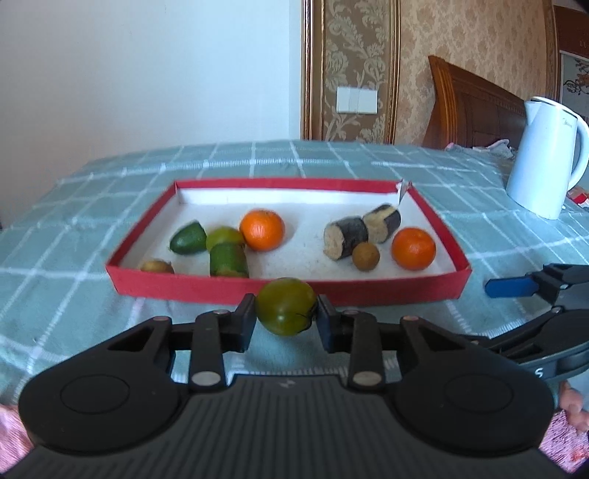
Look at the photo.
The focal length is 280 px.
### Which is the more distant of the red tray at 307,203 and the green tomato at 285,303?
The red tray.

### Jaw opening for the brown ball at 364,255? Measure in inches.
Roughly 1.0 in.

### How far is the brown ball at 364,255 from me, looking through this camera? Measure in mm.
Roughly 239 mm.

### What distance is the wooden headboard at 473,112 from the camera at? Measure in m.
Roughly 1.030 m.

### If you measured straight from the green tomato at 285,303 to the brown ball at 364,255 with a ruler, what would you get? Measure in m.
Roughly 0.128 m.

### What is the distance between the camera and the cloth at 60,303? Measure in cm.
Roughly 19.3 cm.

